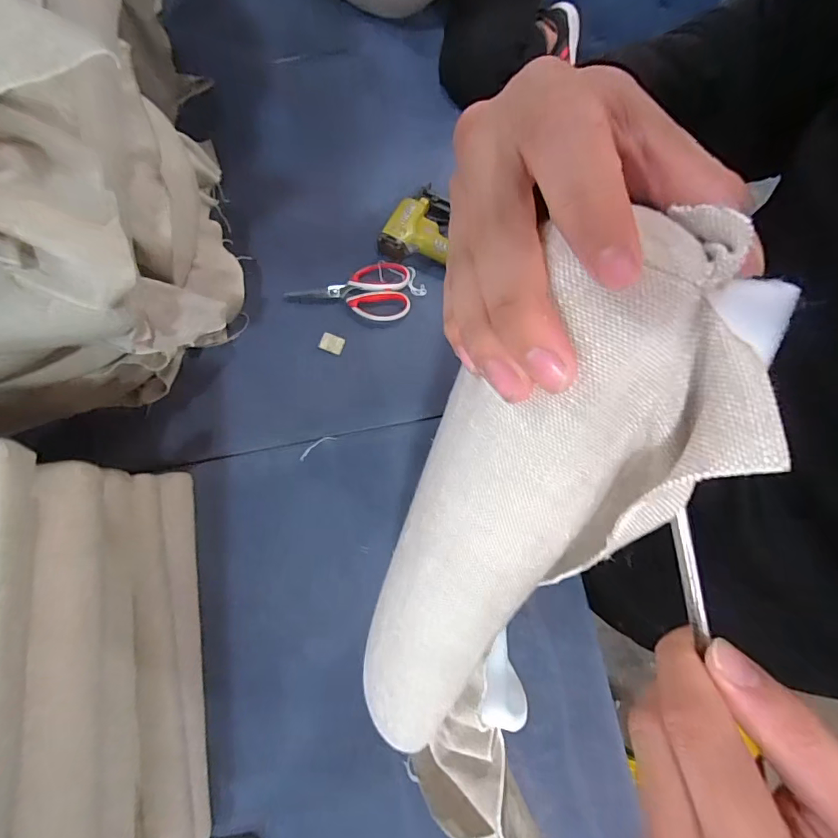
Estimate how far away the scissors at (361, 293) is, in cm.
72.4
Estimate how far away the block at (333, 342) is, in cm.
71.5
